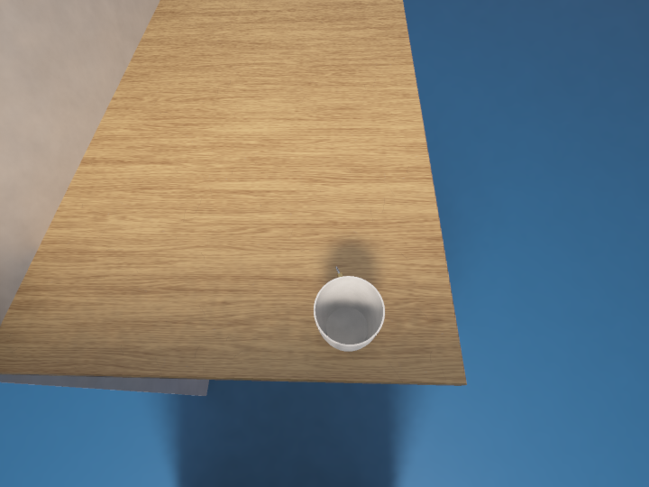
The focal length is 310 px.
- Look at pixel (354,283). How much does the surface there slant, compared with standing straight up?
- 2°
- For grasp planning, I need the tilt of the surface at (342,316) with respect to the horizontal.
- 0°
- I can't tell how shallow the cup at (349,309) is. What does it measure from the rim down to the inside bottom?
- 10.0 centimetres
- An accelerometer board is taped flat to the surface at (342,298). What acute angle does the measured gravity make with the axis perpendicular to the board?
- 81°
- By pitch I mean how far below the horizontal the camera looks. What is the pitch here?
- 63°
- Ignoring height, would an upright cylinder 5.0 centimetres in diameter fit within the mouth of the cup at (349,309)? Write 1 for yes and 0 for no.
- 1
